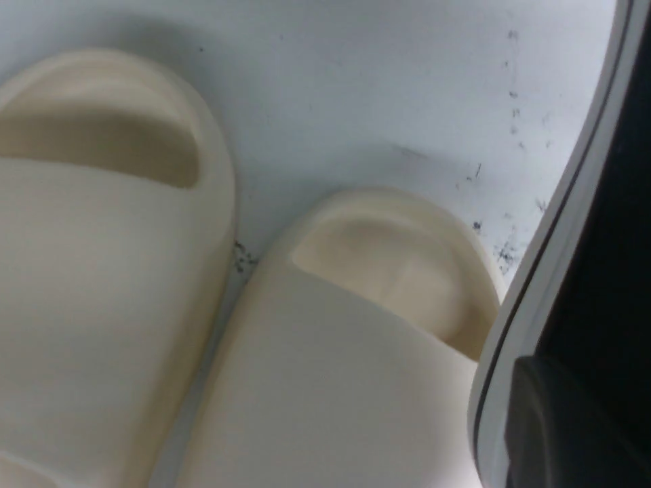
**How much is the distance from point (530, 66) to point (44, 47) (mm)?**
about 193 millimeters

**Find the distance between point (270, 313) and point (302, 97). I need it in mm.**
about 96 millimeters

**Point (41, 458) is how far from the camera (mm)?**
about 159 millimeters

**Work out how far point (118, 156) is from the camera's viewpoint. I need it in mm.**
about 221 millimeters

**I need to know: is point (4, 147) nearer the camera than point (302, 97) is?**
yep

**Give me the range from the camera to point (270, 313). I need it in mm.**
about 194 millimeters

